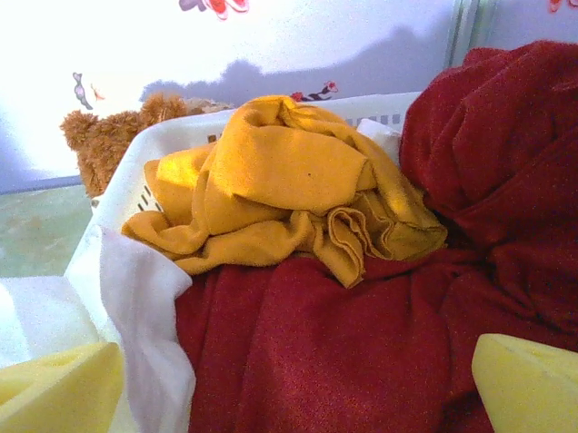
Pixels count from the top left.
[request] Of pixel (504,353) and pixel (94,238), which sits deeper in the scene?
Options: pixel (94,238) | pixel (504,353)
[reply] pixel (94,238)
[request] Of pixel (101,328) and pixel (524,248), which sits deeper in the scene?
Options: pixel (101,328) | pixel (524,248)
[reply] pixel (524,248)
[request] Of pixel (352,353) and pixel (80,123), which sits deeper in the scene?
Options: pixel (80,123) | pixel (352,353)
[reply] pixel (80,123)
[request] Please report the distance between the lens and pixel (566,220).
Options: 8.4 cm | 18.8 cm | 12.6 cm
[reply] 12.6 cm
